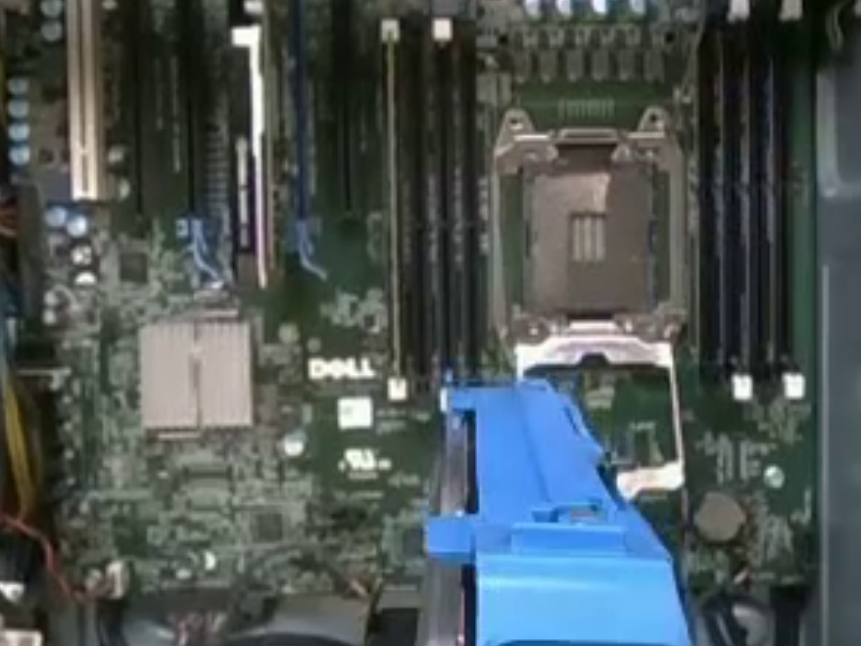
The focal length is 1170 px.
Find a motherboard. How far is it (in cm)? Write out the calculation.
Position in the image: (365, 148)
Opposite edges: (35, 241), (810, 197)
Apparent size = sqrt((810 - 35)^2 + (241 - 197)^2) = 776 px
Actual size ≈ 31.1 cm
Distance = focal length * actual size / apparent size = 1170 * 31.1 / 776 = 46.9 cm
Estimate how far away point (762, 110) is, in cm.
46.6
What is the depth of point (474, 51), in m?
0.460
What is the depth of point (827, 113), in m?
0.466
